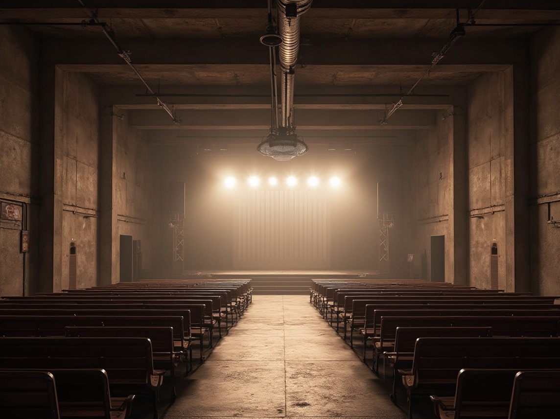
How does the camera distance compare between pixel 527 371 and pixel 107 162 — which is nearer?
pixel 527 371

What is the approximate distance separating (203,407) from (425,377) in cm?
190

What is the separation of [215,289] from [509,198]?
7376mm

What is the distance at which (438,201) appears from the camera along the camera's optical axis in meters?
17.3

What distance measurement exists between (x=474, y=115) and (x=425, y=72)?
11.2 ft

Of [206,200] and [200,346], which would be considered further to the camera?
[206,200]

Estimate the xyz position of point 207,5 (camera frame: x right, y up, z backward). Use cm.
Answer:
(-133, 376, -937)

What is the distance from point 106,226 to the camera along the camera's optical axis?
1538cm

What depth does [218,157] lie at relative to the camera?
2118 cm

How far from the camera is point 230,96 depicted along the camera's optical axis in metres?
14.6

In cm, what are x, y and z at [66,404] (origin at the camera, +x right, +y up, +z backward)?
(-126, -116, -300)

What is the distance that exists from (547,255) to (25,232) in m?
11.4

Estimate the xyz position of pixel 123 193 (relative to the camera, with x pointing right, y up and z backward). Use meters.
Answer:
(-5.28, 0.54, -17.14)

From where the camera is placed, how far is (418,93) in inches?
605

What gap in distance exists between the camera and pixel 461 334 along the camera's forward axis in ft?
13.9

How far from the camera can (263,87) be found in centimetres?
1498

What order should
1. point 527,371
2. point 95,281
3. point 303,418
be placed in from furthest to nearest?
point 95,281 → point 303,418 → point 527,371

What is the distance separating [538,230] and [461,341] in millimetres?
9130

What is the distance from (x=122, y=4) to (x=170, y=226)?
41.0 feet

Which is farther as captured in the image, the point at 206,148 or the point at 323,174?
the point at 323,174

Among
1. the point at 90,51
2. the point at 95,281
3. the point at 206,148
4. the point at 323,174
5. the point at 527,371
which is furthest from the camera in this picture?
the point at 323,174

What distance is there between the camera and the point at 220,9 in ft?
30.7

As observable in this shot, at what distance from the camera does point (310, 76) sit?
1393cm
